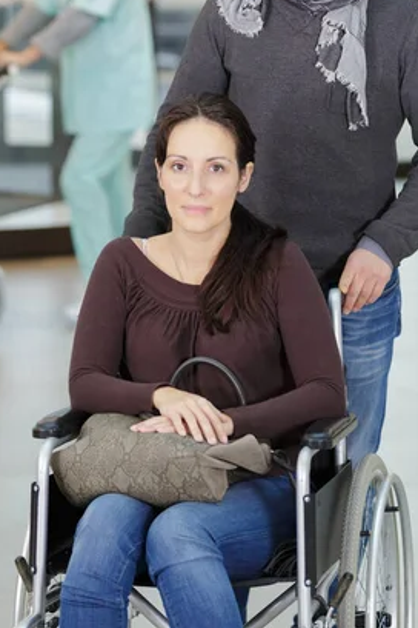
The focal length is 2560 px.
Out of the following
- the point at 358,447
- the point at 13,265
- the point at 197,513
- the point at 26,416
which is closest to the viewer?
the point at 197,513

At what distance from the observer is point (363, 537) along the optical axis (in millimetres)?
3701

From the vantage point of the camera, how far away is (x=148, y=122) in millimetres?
8681

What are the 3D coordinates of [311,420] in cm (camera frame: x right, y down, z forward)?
(14, 15, 352)

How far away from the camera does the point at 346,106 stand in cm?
386

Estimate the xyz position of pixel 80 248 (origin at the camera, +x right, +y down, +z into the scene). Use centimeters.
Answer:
(-44, -22, 872)

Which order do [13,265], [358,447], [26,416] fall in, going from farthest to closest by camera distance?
1. [13,265]
2. [26,416]
3. [358,447]

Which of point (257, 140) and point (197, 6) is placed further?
point (197, 6)

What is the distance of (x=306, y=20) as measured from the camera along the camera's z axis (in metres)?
3.89

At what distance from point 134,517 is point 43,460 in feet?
0.46

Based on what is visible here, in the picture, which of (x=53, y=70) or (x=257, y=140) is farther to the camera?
(x=53, y=70)

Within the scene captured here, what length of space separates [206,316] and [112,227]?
17.2 feet

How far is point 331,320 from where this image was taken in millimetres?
3602

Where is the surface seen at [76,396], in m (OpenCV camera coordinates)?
(-0.18, 0.11, 3.57)

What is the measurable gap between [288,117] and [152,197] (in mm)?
255

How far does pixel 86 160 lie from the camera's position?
861 cm

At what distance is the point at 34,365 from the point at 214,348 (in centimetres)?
418

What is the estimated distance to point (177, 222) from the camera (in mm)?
3646

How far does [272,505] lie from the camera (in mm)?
3478

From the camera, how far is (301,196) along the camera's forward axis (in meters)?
3.95

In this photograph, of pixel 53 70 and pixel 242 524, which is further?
pixel 53 70

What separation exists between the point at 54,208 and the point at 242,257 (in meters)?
7.16

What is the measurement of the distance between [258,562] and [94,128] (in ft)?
17.5
